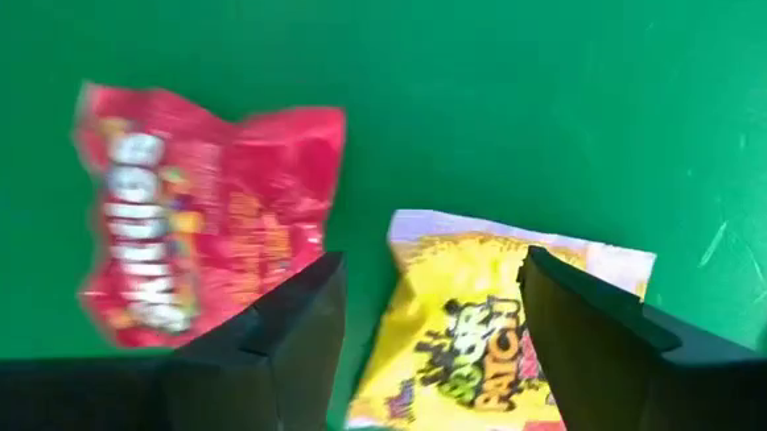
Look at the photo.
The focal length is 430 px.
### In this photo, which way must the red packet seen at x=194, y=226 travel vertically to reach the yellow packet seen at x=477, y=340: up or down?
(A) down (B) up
A

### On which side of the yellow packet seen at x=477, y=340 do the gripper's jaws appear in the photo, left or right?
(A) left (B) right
A

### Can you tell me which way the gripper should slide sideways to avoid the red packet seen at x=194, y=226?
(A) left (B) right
B

